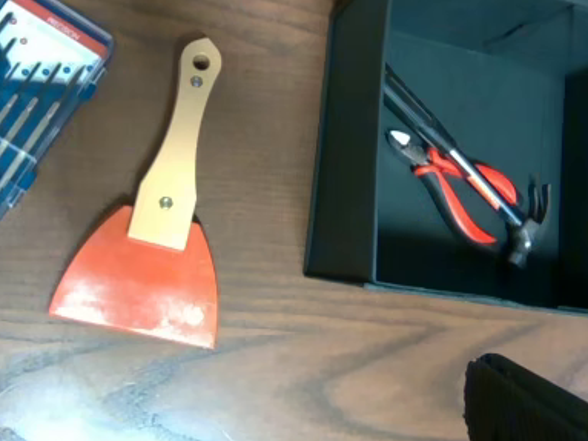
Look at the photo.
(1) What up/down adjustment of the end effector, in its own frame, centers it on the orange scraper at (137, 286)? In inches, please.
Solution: Move 3.7 inches down.
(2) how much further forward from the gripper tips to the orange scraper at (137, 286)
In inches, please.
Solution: About 6.4 inches along the axis.
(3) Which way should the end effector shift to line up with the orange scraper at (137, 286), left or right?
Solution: Left, no doubt.
